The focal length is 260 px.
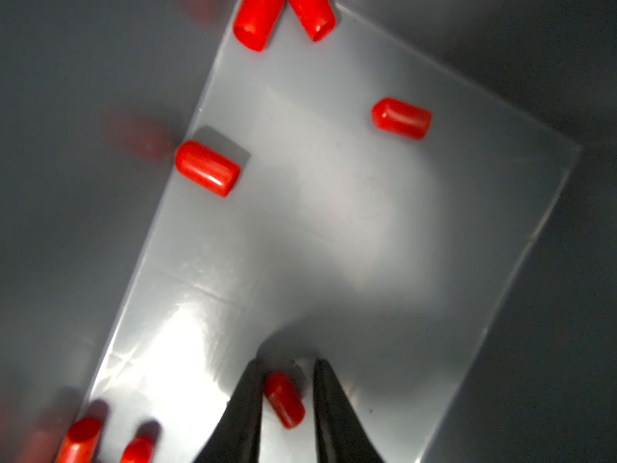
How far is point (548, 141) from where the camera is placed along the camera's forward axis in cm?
9.9

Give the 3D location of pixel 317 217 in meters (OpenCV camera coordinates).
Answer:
(0.003, -0.005, 0.091)

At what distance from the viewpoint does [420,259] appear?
97 millimetres

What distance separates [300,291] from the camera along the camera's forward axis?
0.302ft

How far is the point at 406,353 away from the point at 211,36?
11.9 cm

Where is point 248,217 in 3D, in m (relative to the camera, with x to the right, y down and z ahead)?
(-0.021, -0.005, 0.087)

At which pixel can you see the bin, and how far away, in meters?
(332, 220), 0.091 meters

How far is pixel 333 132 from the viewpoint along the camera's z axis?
0.09 meters

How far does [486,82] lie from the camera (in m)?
0.09

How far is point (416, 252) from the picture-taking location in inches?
3.79

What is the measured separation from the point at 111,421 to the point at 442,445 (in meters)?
0.12

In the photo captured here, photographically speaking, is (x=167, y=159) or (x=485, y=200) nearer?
(x=167, y=159)

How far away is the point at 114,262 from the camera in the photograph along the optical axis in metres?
0.07

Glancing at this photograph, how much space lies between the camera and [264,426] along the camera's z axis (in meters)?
0.07

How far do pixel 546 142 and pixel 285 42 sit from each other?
9.8cm

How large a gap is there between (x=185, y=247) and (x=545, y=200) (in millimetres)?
130

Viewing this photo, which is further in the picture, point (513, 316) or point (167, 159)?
point (513, 316)
